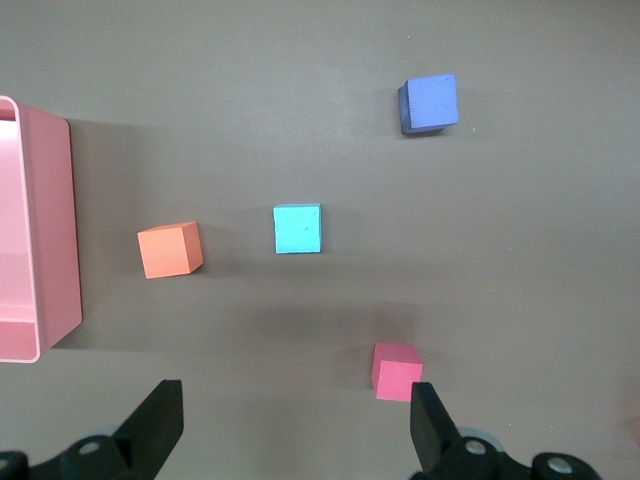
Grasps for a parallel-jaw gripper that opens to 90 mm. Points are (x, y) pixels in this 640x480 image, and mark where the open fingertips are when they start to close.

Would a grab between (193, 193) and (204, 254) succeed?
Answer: No

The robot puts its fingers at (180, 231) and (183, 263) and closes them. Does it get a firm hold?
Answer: No

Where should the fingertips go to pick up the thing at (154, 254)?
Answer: [[167, 217], [176, 280]]

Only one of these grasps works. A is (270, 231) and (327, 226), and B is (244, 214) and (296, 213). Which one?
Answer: A

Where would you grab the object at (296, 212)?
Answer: [[270, 227], [327, 226]]

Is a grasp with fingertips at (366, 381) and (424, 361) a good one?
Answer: Yes

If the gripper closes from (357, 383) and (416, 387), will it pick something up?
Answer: Yes

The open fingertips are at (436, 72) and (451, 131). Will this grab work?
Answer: Yes

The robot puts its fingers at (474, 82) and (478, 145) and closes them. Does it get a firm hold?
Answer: No

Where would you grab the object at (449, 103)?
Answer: [[427, 70], [432, 138]]

